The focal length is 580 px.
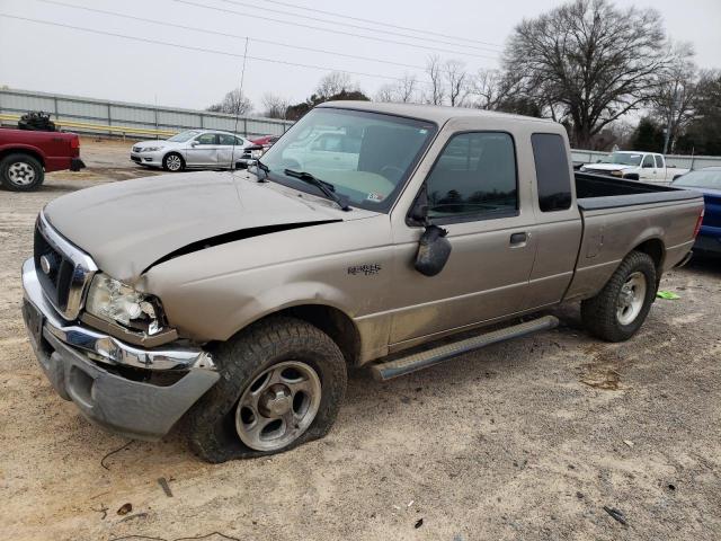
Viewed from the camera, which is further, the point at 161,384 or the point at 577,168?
the point at 577,168

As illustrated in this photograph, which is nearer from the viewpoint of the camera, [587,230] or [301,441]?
[301,441]

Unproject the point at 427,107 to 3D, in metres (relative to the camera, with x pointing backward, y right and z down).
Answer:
(-4.00, 0.47, -1.13)

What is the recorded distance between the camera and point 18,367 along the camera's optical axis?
385 cm

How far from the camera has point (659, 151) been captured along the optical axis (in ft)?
180

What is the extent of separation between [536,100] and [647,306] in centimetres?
5298

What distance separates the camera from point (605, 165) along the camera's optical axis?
19594 millimetres

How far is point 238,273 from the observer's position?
268 cm

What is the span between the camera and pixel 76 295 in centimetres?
262

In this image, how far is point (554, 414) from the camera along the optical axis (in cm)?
396

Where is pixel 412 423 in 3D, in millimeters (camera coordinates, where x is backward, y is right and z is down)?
(-3670, 333, 971)

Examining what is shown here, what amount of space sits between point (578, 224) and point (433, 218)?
4.90 ft

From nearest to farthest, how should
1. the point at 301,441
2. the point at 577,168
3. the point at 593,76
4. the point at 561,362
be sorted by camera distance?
the point at 301,441 → the point at 561,362 → the point at 577,168 → the point at 593,76

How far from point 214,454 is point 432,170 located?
2000mm

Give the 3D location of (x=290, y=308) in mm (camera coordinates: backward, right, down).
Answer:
(-3051, -372, 200)

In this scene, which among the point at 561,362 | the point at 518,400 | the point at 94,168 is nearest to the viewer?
the point at 518,400

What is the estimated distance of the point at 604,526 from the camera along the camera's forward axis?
2867 mm

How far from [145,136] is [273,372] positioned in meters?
32.9

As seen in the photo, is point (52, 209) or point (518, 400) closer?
point (52, 209)

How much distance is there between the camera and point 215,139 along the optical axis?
19.4 metres

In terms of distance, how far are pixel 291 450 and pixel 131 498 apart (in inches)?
33.6

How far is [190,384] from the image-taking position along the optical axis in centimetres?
264

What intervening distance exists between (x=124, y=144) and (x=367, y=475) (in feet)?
102
